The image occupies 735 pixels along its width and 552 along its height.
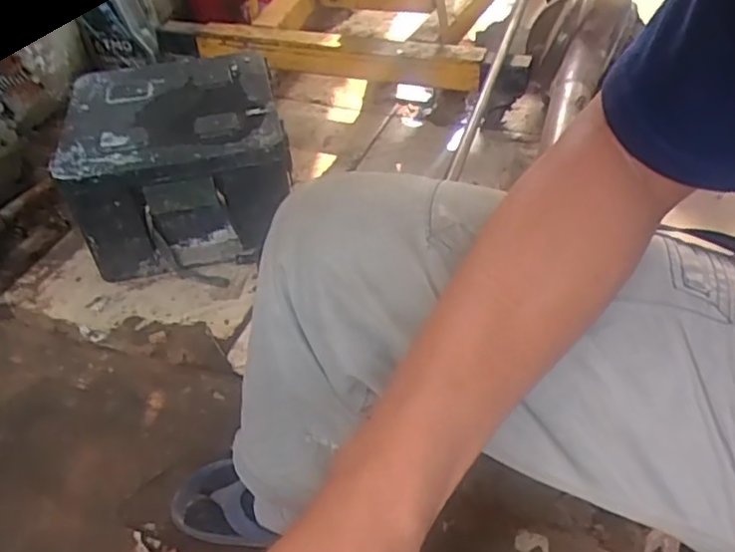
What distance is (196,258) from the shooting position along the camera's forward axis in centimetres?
106.5

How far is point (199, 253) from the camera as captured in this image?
106.2 cm

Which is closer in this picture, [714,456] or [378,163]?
[714,456]

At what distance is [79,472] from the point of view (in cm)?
79.1

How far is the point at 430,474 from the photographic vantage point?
0.839 ft

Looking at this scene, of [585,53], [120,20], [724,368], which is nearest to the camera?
[724,368]

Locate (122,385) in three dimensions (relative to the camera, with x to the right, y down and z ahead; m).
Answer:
(-0.350, 0.155, 0.870)

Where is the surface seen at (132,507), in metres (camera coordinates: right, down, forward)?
(-0.290, 0.286, 0.754)

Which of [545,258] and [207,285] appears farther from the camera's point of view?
[207,285]

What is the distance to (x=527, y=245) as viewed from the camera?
29.8 cm

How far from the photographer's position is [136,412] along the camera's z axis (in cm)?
84.4

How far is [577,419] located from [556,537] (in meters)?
0.415

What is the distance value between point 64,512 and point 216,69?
0.740m

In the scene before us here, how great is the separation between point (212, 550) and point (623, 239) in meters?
0.617

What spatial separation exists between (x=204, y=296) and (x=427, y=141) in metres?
0.622

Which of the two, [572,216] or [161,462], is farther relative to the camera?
[161,462]

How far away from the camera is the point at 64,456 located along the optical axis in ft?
2.654

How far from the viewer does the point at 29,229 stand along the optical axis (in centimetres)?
112.9

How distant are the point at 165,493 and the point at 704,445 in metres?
0.640

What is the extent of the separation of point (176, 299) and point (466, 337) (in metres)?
0.833

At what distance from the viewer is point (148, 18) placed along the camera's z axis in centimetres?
131.4

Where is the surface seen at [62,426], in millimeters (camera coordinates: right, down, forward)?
(-418, 206, 835)

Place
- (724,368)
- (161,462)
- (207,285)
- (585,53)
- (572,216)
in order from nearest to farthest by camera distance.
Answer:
(572,216) → (724,368) → (161,462) → (207,285) → (585,53)
